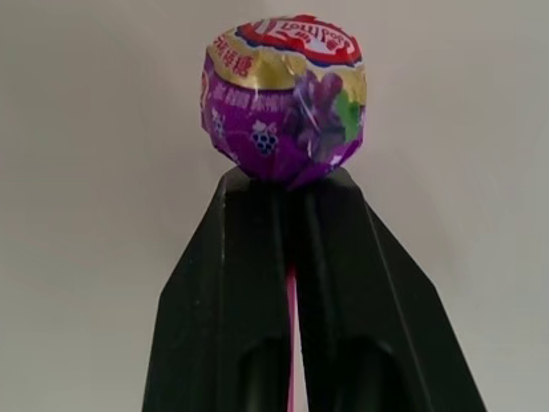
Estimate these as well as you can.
Quick check: the purple lollipop wider than 2 in? Nope.
